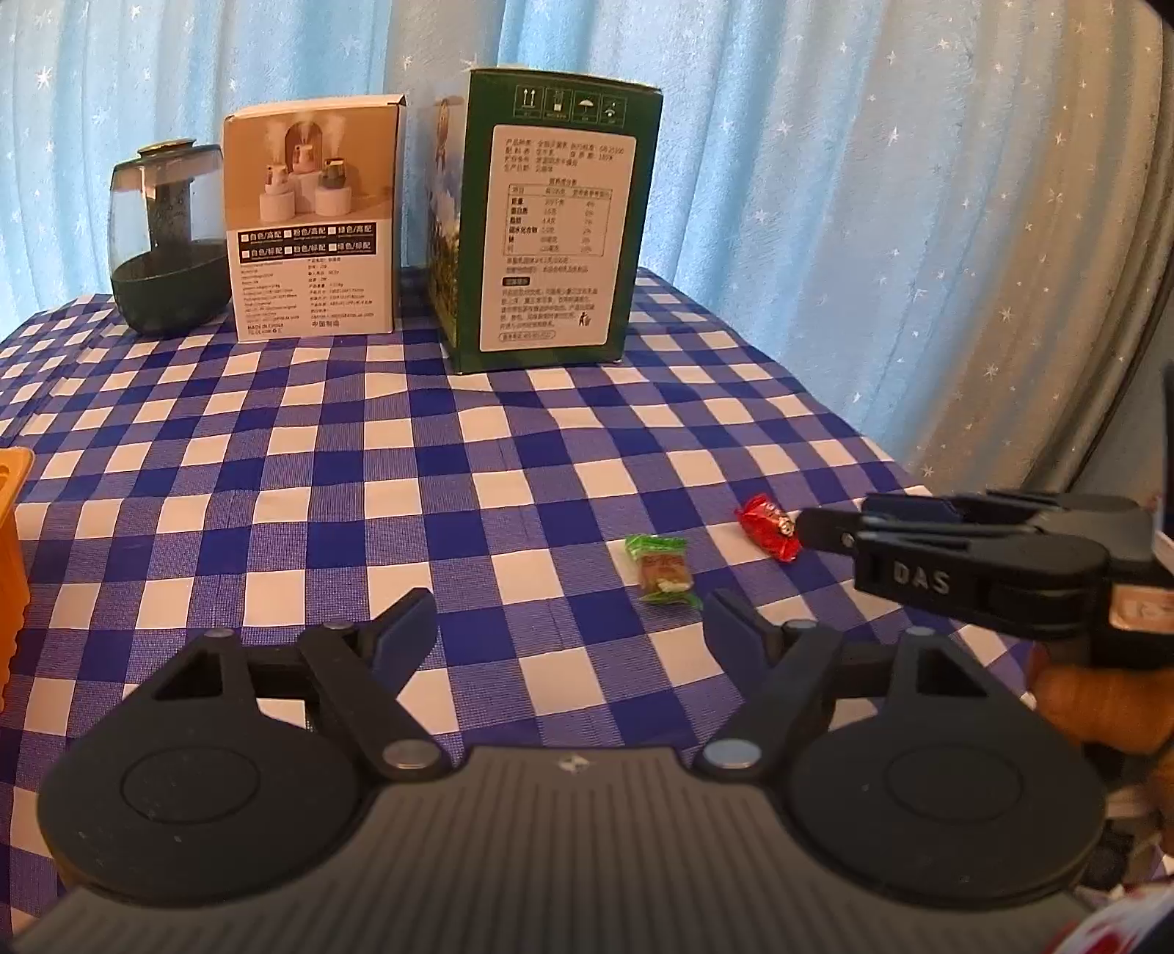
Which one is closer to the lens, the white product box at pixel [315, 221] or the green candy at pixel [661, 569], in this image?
I'd say the green candy.

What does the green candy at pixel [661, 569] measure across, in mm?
roughly 24mm

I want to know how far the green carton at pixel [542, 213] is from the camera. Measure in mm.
Roughly 317mm from the viewpoint.

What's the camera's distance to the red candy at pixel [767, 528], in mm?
Approximately 266mm.

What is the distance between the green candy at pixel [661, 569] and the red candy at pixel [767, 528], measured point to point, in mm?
Just about 68mm.

